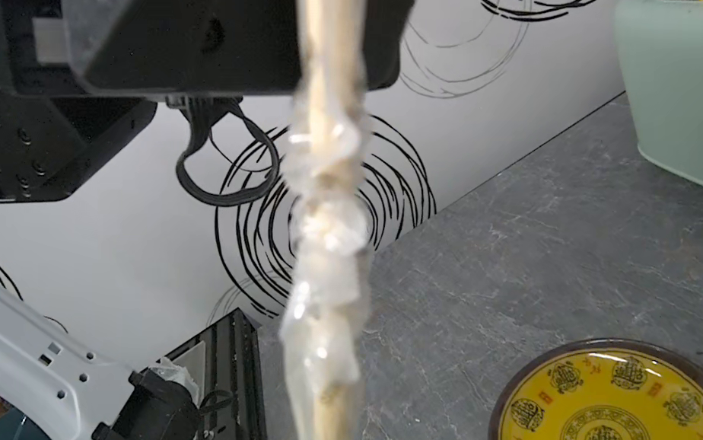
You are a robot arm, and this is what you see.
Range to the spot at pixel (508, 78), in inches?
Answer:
It's 28.3 in away.
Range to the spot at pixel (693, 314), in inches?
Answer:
It's 15.7 in away.
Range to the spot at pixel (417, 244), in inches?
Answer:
It's 25.5 in away.
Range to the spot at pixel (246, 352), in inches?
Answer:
It's 25.6 in away.
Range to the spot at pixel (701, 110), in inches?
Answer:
It's 16.8 in away.
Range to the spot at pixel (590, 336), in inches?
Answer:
It's 16.8 in away.
